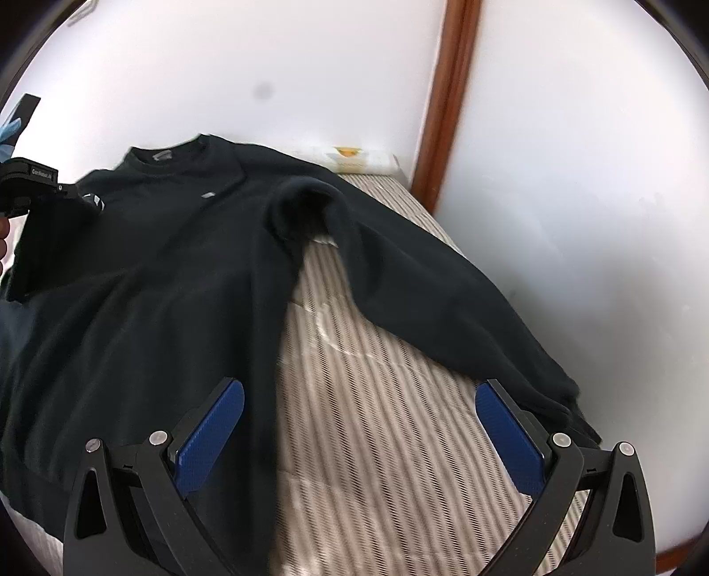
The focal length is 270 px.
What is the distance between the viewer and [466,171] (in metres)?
0.435

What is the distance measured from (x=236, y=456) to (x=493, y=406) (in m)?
0.137

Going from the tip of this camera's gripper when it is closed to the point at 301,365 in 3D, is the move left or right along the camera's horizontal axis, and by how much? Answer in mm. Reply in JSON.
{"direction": "left", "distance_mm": 44}

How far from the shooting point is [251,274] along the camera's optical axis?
0.233 m

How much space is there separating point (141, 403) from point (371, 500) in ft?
0.535

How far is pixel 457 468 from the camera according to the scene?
6.06 inches

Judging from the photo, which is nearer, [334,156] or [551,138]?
[551,138]

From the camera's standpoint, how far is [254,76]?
362mm

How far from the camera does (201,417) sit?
0.075 metres

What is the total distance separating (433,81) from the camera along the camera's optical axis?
42.0 centimetres

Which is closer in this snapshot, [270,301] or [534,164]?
[270,301]

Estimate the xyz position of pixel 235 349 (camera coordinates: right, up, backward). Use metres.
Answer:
(-0.087, -0.034, -0.177)

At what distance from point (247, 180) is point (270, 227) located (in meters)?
0.209

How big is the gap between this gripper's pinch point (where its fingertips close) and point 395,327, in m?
0.104

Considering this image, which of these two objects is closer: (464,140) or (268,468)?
(268,468)

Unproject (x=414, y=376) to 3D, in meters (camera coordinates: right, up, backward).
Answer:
(0.044, -0.059, -0.207)

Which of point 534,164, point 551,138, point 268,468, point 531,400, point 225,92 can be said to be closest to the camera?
point 268,468

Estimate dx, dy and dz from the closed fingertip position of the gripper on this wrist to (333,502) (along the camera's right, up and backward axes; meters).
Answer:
(-0.017, -0.084, -0.003)

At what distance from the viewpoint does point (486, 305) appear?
0.262 m

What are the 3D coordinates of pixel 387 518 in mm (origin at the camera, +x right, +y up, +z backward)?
(17, -131, -127)

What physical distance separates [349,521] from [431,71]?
2.391ft

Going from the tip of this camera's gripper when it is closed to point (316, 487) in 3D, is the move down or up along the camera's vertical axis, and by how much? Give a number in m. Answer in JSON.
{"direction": "down", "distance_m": 0.077}

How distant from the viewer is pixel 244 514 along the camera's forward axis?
0.350ft

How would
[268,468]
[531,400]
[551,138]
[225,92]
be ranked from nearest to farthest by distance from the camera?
[268,468] < [531,400] < [551,138] < [225,92]

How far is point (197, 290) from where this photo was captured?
21.0 cm

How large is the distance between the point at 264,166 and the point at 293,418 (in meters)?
0.418

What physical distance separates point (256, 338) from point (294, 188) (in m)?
0.146
